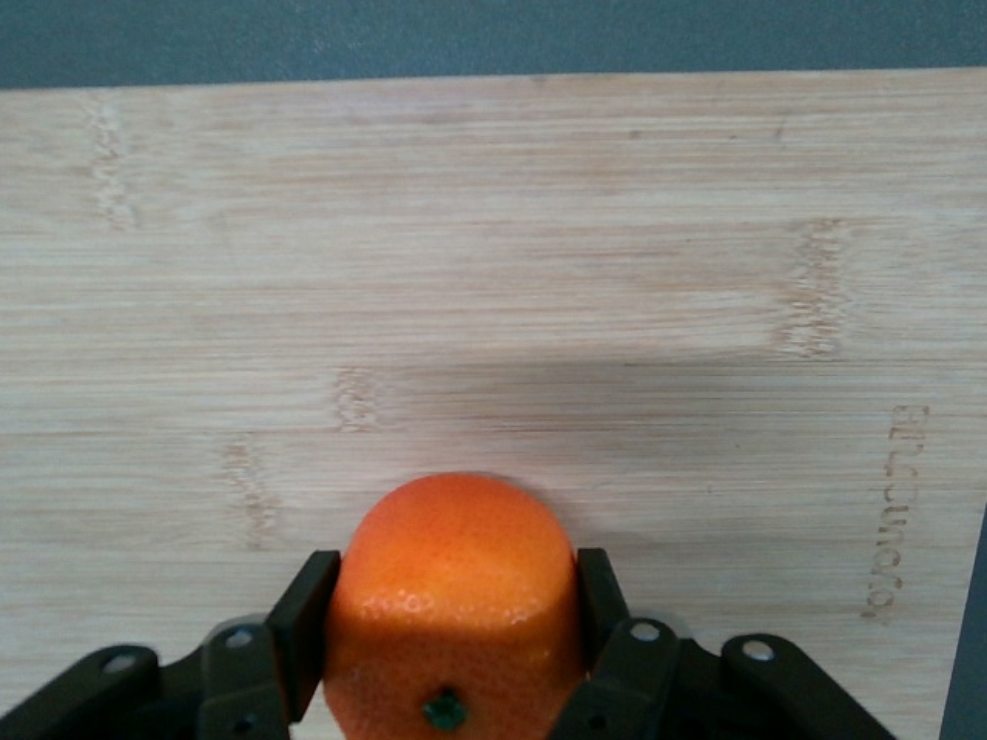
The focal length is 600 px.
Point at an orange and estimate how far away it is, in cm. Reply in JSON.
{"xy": [454, 615], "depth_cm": 12.4}
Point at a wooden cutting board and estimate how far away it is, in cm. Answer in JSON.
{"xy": [680, 304], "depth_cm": 15.8}
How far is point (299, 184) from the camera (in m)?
0.15
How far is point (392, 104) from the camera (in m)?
0.15
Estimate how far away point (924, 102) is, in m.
0.14
